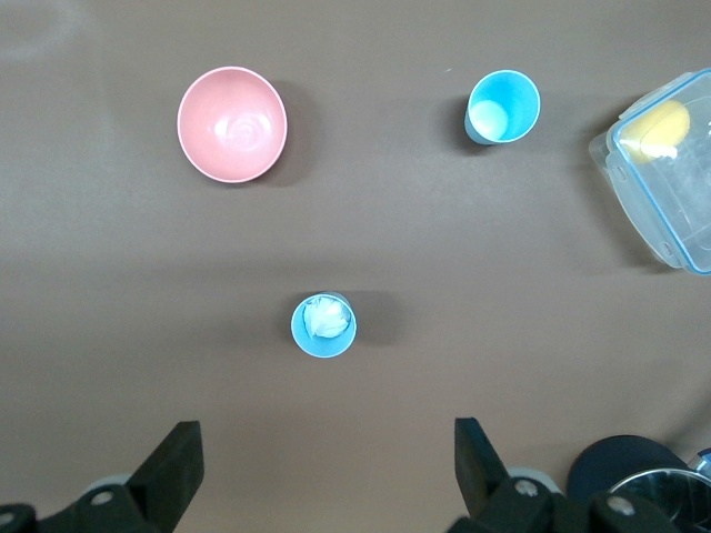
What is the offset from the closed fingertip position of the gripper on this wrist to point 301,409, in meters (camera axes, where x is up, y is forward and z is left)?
(-0.139, 0.441, 0.069)

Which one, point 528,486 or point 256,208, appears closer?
point 528,486

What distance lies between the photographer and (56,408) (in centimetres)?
62.8

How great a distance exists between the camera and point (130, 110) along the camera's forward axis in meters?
0.568

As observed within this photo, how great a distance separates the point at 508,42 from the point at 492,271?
0.286m

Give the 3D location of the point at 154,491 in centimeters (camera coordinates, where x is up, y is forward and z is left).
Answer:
(-6.0, 11.4, 5.5)

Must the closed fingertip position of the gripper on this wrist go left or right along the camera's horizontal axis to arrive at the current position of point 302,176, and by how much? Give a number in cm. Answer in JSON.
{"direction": "left", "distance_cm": 6.2}

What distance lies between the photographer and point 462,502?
608 millimetres

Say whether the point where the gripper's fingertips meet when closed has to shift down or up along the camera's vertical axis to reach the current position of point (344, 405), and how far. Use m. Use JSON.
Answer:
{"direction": "down", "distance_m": 0.133}

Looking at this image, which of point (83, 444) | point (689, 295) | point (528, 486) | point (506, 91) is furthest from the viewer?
point (83, 444)

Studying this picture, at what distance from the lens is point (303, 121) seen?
55.6cm

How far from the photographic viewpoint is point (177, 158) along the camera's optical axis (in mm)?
572

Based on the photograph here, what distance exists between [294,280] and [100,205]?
288mm

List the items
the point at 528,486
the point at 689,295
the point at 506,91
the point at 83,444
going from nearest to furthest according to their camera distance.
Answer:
the point at 528,486
the point at 506,91
the point at 689,295
the point at 83,444

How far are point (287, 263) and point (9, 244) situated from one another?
1.305 ft

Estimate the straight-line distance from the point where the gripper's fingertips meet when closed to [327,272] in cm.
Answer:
42.0

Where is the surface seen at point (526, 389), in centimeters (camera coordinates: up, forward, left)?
(-16.4, 58.1, -22.8)

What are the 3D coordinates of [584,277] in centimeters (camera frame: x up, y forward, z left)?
(-1.1, 55.7, -29.5)

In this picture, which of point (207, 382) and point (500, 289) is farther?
point (207, 382)

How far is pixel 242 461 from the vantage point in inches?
24.44

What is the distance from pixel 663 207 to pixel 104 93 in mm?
716

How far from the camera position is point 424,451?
60.2 cm

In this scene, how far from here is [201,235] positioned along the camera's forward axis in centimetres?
58.3

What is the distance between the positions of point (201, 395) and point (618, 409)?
0.577 metres

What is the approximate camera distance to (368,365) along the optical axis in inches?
23.28

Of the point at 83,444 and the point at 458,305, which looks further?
the point at 83,444

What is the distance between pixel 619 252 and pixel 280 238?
0.442 meters
